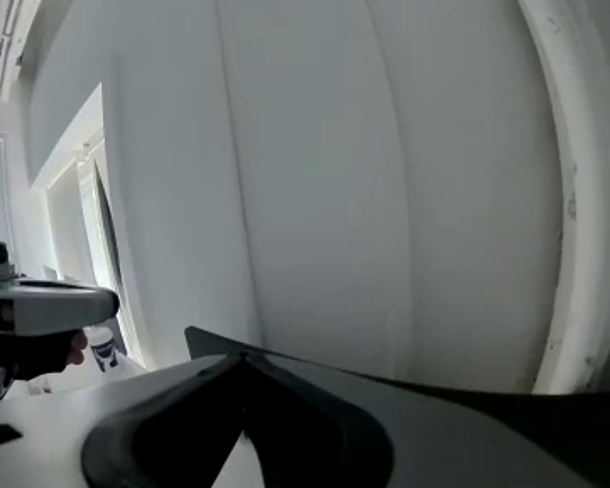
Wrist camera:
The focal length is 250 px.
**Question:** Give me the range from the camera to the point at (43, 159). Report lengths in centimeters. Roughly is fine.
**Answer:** 115 centimeters

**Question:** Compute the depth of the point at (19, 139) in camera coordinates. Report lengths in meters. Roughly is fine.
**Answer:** 1.42 meters

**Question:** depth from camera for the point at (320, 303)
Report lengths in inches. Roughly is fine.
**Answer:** 18 inches

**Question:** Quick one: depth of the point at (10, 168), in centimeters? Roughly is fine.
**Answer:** 139 centimeters

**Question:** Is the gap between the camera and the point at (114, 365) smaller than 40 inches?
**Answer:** yes

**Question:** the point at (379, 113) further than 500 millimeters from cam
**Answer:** no

